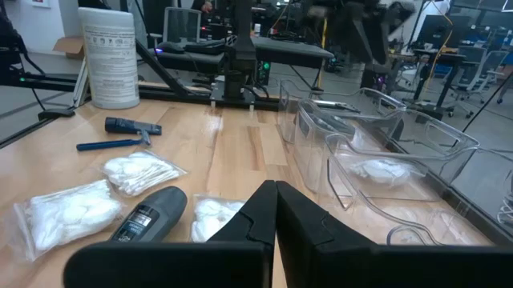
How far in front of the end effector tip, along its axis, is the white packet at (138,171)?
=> 23.0 centimetres
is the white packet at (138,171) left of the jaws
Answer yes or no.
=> Yes
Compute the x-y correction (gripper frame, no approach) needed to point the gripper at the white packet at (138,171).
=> Left by 17.3 centimetres, down by 10.5 centimetres
